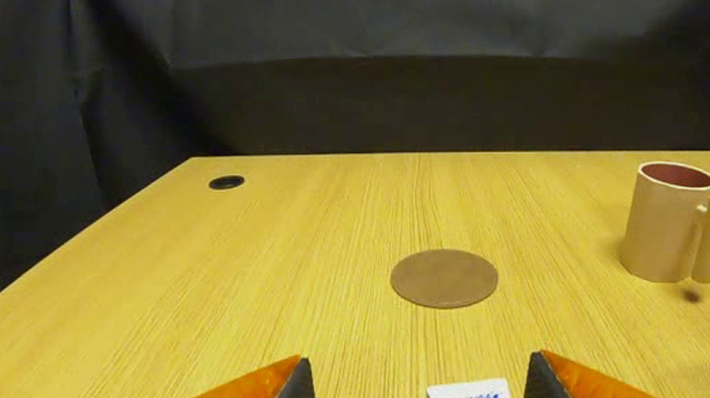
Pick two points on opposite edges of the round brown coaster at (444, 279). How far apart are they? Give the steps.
Actual size ≈ 8.8 cm
Edge pixels: (391, 279), (498, 279)
Apparent size = 498 - 391 = 107 px
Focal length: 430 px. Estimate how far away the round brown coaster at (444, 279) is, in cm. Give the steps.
Distance = focal length × actual size / apparent size = 430 × 8.8 / 107 = 35.4 cm
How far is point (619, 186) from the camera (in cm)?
53.5
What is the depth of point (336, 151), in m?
0.690
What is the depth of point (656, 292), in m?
0.306
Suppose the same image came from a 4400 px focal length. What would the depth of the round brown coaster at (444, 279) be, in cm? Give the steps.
Distance = focal length × actual size / apparent size = 4400 × 8.8 / 107 = 361.9 cm
